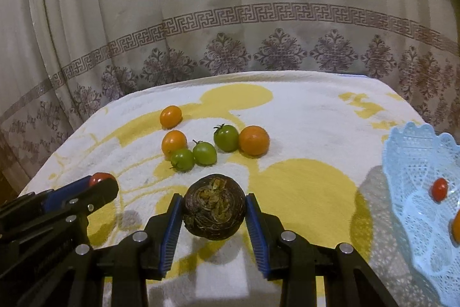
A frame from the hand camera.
If the robot picked up the small red tomato at (99, 176), it would carry it to the orange fruit at (254, 138) by moving it to the right in the frame.
the on-screen vertical direction for getting the dark fruit at (213, 215) to the orange fruit at (254, 138) is up
toward the small red tomato at (99, 176), the camera-relative depth direction for the orange fruit at (254, 138): closer
The photo shows the dark fruit at (213, 215), relative to the small red tomato at (99, 176), on the right.
